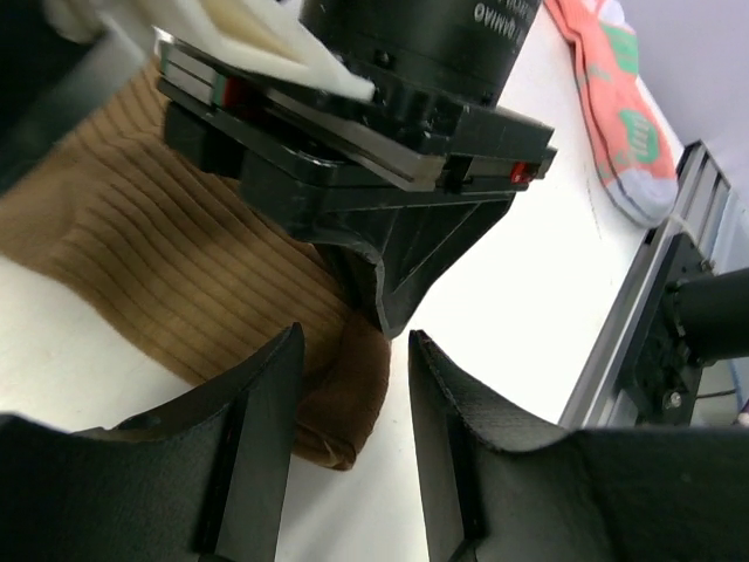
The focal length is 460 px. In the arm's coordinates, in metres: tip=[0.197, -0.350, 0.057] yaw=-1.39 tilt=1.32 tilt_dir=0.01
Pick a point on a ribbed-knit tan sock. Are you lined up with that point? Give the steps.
Ribbed-knit tan sock: at (152, 237)
Going straight down, the gripper lands at: (295, 363)
Gap right in the image ≈ -0.062 m
Gap up in the image ≈ 0.034 m
Image right, in the arm's axes = (cos(yaw), sin(yaw)) = (cos(-1.39), sin(-1.39)) = (0.180, -0.984)
Image up, in the arm's axes = (-sin(yaw), cos(yaw)) = (0.984, 0.180)
Move = gap right × image right + gap up × image up = -0.062 × (0.180, -0.984) + 0.034 × (0.984, 0.180) = (0.022, 0.067) m
Goal = tip + move = (0.197, -0.350) + (0.022, 0.067) = (0.219, -0.283) m
Distance to move = √(0.022² + 0.067²) = 0.071 m
Lined up (within 0.02 m)? 0.071 ≥ 0.02, so no
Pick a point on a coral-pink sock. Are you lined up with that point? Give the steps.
Coral-pink sock: at (633, 157)
Going straight down, the gripper lands at: (295, 363)
Gap right in the image ≈ 0.270 m
Gap up in the image ≈ 0.200 m
Image right, in the arm's axes = (cos(yaw), sin(yaw)) = (cos(-1.39), sin(-1.39)) = (0.180, -0.984)
Image up, in the arm's axes = (-sin(yaw), cos(yaw)) = (0.984, 0.180)
Move = gap right × image right + gap up × image up = 0.270 × (0.180, -0.984) + 0.200 × (0.984, 0.180) = (0.245, -0.230) m
Goal = tip + move = (0.197, -0.350) + (0.245, -0.230) = (0.442, -0.580) m
Distance to move = √(0.245² + (-0.230)²) = 0.336 m
Lined up (within 0.02 m)? 0.336 ≥ 0.02, so no
